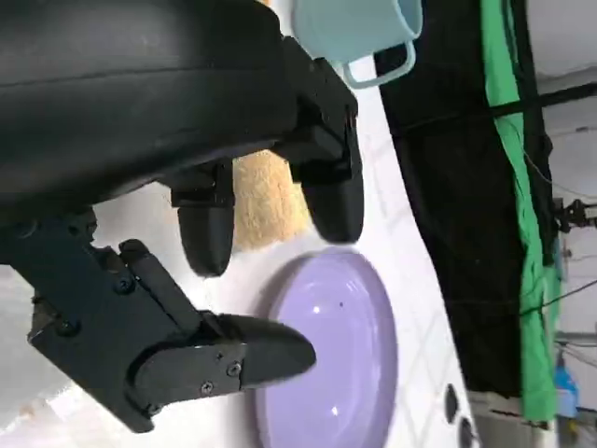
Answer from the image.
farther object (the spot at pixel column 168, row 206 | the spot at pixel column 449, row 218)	the spot at pixel column 449, row 218
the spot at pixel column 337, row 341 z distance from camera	330 millimetres
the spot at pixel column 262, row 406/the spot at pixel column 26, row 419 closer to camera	the spot at pixel column 26, row 419
